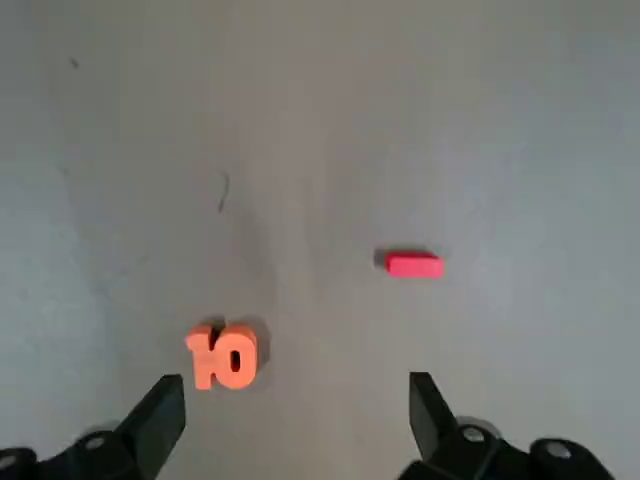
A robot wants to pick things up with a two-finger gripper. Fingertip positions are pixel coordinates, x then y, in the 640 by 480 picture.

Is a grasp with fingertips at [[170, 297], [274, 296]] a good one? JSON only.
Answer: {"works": false, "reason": "misses"}

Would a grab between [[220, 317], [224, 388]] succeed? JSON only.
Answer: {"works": true}

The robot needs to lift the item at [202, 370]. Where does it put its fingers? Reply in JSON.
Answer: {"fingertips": [[174, 354], [275, 352]]}

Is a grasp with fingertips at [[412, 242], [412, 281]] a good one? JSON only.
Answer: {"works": true}

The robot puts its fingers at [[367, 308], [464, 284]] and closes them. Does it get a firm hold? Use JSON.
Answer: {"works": false, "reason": "misses"}

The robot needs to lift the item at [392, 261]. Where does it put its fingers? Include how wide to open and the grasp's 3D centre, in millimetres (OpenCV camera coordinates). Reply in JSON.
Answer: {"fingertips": [[409, 288], [413, 236]], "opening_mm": 33, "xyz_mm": [55, 13, 237]}

